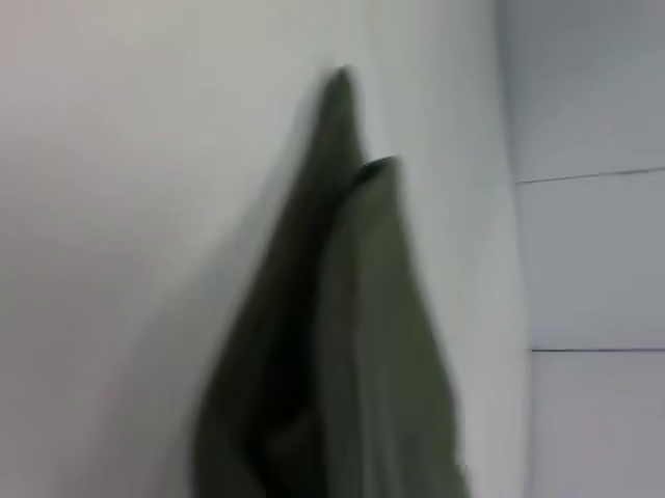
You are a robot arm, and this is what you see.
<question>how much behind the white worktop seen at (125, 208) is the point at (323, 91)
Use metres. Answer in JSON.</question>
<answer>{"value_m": 0.12}</answer>
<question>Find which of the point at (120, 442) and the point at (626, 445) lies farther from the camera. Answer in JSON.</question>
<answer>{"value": "point at (626, 445)"}</answer>
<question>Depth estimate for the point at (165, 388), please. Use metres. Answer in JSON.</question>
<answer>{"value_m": 0.16}</answer>
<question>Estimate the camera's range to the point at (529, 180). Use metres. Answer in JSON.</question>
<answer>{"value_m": 1.01}</answer>
